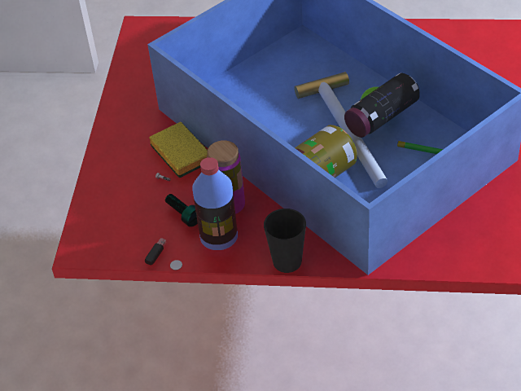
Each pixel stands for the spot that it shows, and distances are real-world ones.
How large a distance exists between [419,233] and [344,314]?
2.806ft

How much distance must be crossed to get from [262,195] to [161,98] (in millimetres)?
315

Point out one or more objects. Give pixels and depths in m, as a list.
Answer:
- jar [382, 105]: 2.014 m
- sponge [179, 149]: 2.078 m

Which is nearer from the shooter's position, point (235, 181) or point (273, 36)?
point (235, 181)

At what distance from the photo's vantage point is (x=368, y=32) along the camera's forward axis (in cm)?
217.6

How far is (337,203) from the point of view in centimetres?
181.9

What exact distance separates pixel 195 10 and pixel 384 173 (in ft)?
5.821

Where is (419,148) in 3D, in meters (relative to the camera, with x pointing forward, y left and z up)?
(2.058, -0.305, 0.090)

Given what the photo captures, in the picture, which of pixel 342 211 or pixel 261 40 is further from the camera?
pixel 261 40

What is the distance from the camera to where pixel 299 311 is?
275.5 centimetres

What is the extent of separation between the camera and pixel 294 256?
1.849m

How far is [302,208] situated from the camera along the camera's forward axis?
1.932 m

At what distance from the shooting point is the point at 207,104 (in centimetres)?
200.7

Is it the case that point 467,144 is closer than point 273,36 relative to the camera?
Yes

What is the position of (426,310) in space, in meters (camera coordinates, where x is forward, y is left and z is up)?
(2.733, -0.423, -0.293)

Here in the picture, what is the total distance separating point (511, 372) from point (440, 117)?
786 millimetres

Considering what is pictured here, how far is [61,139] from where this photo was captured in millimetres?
3247

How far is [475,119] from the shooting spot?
2.055 m
